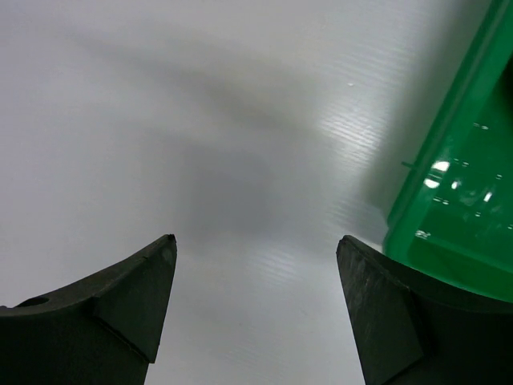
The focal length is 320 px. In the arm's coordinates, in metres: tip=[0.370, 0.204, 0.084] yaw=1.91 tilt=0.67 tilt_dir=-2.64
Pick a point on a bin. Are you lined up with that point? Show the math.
Bin: pixel (457, 216)
Going straight down, the gripper lands at: (272, 200)
Error right in the image ≈ 0.135 m
Error up in the image ≈ -0.009 m
Image right, in the arm's axes = (cos(yaw), sin(yaw)) = (cos(1.91), sin(1.91)) = (-0.333, 0.943)
Image up, in the arm's axes = (-sin(yaw), cos(yaw)) = (-0.943, -0.333)
Move = error right × image right + error up × image up = 0.135 × (-0.333, 0.943) + (-0.009) × (-0.943, -0.333) = (-0.036, 0.130) m
Goal = tip + move = (0.370, 0.204) + (-0.036, 0.130) = (0.334, 0.334) m
Length of the move = √((-0.036)² + 0.130²) = 0.135 m
Lined up (within 0.02 m)? 0.135 ≥ 0.02, so no
